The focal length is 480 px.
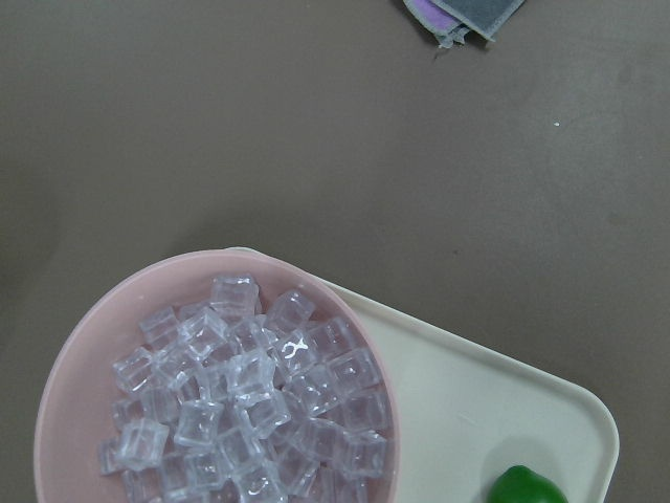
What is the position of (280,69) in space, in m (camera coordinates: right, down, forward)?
(-0.047, -0.150, 0.403)

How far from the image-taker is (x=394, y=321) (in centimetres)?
34.7

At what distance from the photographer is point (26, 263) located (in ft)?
1.323

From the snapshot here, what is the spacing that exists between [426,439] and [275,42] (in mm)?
334

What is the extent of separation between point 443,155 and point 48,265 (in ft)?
1.089

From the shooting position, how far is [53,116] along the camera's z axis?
0.427m

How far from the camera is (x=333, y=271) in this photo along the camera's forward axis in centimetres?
36.5

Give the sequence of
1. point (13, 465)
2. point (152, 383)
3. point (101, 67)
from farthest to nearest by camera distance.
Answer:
1. point (101, 67)
2. point (13, 465)
3. point (152, 383)

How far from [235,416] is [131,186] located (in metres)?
0.221

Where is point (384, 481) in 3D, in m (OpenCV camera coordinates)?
(0.024, 0.117, 0.244)

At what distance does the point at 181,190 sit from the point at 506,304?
0.873 ft

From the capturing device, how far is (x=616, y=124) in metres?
0.353

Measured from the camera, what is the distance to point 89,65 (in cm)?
43.3

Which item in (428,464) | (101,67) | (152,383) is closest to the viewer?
(152,383)

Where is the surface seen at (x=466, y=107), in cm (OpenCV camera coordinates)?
(10.0, -11.0, 37.2)

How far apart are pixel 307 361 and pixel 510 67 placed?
271 mm

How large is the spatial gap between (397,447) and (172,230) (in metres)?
0.249

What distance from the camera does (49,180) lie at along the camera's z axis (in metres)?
0.415

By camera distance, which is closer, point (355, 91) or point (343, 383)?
point (343, 383)

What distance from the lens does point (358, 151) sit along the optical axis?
1.243 feet

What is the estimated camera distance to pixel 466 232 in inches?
13.94

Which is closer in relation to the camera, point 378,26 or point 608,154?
point 608,154

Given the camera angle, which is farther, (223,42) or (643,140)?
(223,42)
